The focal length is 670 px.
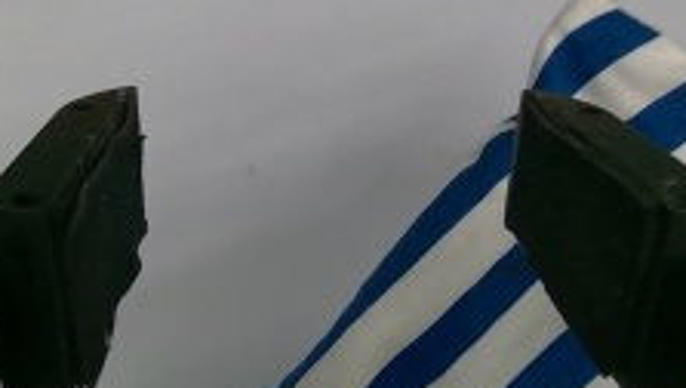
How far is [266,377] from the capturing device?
16.0cm

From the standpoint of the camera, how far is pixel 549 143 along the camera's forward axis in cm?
9.4

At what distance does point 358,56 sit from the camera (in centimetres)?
19.7

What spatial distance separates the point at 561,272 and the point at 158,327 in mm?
101

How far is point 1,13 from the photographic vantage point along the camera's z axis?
18.3 cm

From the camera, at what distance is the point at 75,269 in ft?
0.238

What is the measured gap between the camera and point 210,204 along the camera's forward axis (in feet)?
0.567

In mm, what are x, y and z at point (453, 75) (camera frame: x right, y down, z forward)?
(33, -35, 200)

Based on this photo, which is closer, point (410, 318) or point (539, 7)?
point (410, 318)

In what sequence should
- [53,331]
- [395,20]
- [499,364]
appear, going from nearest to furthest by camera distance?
[53,331] < [499,364] < [395,20]

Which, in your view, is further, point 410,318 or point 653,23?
point 653,23

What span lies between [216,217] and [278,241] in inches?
0.67

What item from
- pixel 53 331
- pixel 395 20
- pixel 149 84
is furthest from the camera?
pixel 395 20

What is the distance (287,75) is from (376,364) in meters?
0.084

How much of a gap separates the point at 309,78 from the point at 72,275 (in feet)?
0.422

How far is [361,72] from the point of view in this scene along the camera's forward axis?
19.5 cm

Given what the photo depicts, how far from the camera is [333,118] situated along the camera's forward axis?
18.8cm

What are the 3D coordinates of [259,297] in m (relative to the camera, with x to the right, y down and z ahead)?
(-0.021, 0.025, 0.166)

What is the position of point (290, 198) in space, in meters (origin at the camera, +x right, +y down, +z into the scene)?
(-0.014, 0.001, 0.177)

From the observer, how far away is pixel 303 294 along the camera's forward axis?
0.552 ft

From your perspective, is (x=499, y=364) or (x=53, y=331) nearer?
(x=53, y=331)

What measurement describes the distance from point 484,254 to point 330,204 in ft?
0.134
